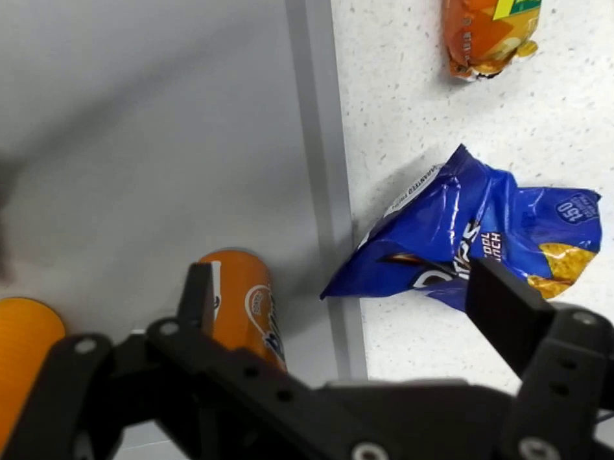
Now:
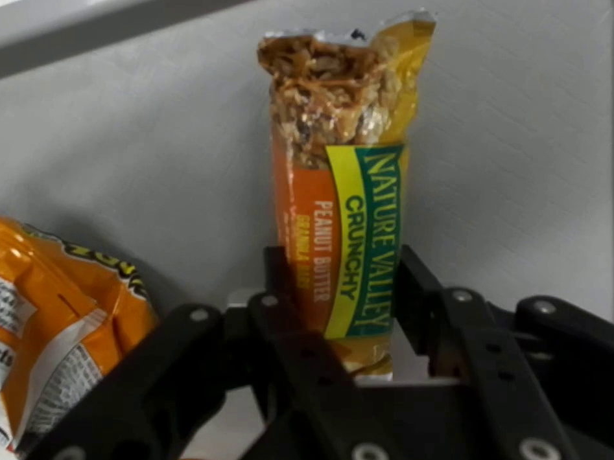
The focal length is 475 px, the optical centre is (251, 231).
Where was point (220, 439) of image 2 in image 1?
[40, 281]
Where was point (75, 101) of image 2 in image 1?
out of view
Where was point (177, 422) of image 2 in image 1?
on the gripper
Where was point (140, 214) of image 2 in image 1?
out of view
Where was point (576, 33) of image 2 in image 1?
out of view
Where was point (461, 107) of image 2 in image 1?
out of view
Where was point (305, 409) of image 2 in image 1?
on the gripper
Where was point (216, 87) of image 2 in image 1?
out of view
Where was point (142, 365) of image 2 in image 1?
on the gripper
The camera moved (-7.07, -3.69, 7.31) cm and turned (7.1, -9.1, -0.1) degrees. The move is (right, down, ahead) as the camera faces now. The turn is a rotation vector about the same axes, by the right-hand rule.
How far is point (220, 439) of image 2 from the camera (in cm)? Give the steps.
Same point in image 1: (40, 281)
Lens distortion: small
Corrected for the turn = (40, 281) rotated by (-7.1, 9.1, 0.1) degrees = (122, 337)
Disparity in y = 337 - 439 = -102 px
Pixels from centre = 337 - 231 = 106 px
Depth = (focal length * move down - pixels from centre * move ahead) / disparity = (475 * (-3.69) - 106 * 7.31) / (-102) = (-1752.75 - 774.86) / (-102) = -2527.61 / (-102) = 24.8 cm
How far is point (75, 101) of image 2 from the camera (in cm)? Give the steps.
Same point in image 1: out of view, so can't triangulate
Depth by eye ≈ 18.4 cm
